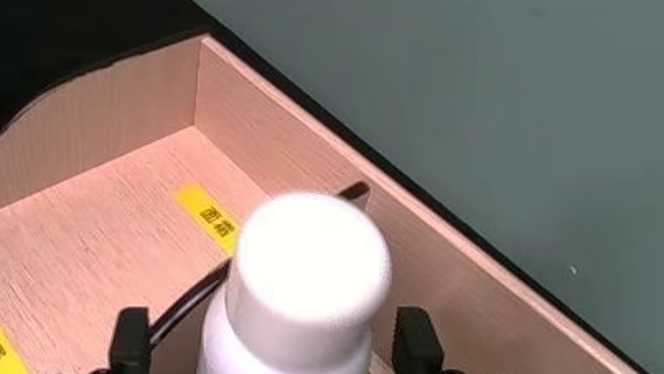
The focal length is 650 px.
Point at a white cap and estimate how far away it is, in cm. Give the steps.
Pixel: (307, 287)
Edge pixels: (288, 367), (329, 196)
Size in pixels = sqrt((329 - 288)**2 + (367 - 196)**2) = 176 px
Real size ~ 4.0 cm
Distance from the camera = focal length * real size / size in pixels = 650 * 4.0 / 176 = 14.8 cm
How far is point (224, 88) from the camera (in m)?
0.30
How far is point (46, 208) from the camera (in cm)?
28.1
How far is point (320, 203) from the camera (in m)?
0.15
